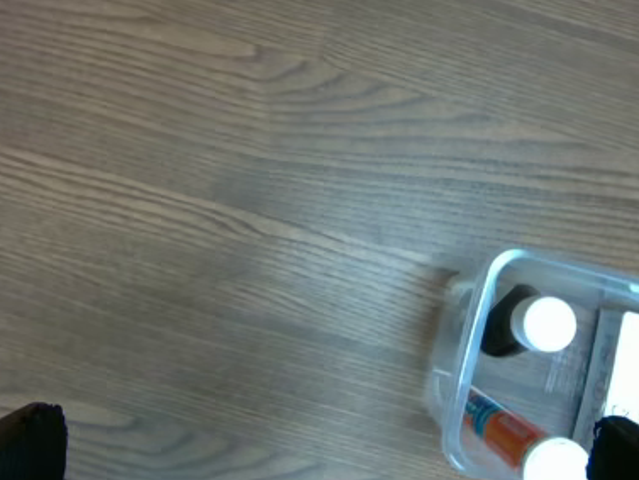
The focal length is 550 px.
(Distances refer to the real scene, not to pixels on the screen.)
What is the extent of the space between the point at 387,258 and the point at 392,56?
0.154m

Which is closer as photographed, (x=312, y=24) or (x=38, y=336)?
(x=38, y=336)

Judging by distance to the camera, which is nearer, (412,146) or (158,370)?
(158,370)

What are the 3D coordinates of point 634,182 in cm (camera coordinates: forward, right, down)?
(42.6, 24.7, -4.5)

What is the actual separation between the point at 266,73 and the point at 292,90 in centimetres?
2.3

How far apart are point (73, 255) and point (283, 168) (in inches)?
6.39

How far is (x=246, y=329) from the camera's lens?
15.64 inches

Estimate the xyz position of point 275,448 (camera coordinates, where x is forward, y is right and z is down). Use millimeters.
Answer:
(393, -32, 149)

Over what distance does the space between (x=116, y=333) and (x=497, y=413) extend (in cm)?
26.2

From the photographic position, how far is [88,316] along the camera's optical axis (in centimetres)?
39.0

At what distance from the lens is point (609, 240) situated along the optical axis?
0.421 metres

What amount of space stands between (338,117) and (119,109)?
0.526ft

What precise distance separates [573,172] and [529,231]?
0.059 meters

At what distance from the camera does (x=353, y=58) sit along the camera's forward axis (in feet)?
1.372

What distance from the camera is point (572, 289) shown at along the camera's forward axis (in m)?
0.386

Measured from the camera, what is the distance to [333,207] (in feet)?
1.340

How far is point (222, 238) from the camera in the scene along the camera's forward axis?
0.401m

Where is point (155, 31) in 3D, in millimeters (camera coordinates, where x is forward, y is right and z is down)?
(410, -122, -155)

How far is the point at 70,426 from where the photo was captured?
38.4 cm

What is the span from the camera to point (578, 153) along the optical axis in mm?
425

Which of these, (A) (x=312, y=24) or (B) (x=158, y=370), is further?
(A) (x=312, y=24)
